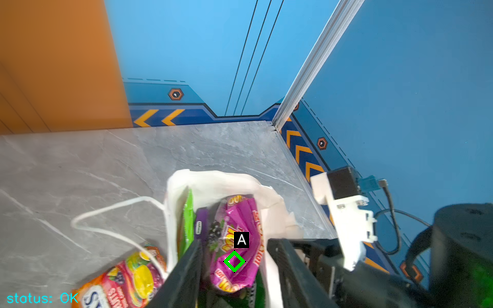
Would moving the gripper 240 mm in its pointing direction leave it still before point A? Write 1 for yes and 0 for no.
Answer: 0
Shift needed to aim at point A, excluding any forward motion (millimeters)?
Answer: Left by 7 mm, then down by 165 mm.
